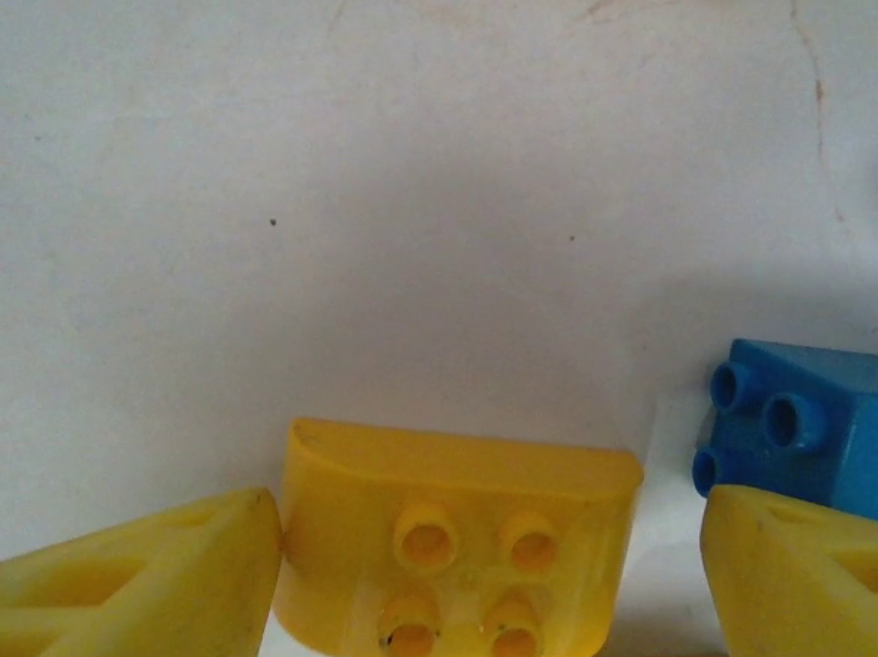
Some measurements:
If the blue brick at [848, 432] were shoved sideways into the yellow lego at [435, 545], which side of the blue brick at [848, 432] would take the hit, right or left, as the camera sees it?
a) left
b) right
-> a
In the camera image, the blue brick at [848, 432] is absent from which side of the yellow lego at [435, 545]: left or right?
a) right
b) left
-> b
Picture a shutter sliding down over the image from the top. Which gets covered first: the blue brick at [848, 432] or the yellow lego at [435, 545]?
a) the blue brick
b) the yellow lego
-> a
